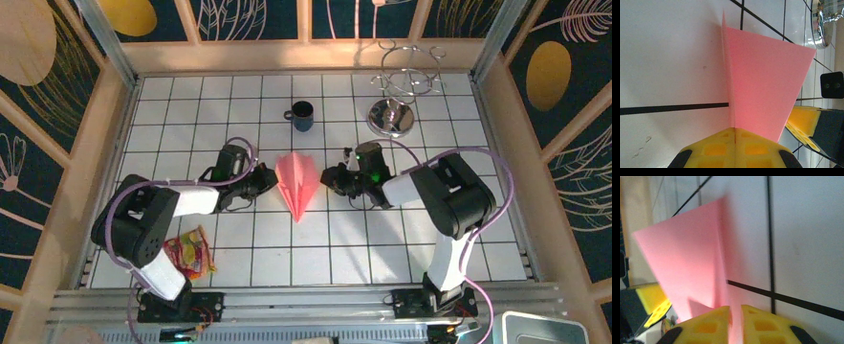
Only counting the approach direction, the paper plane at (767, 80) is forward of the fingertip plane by 4.7 centimetres.
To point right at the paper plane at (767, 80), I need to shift 3.1 centimetres right and 1.9 centimetres up.
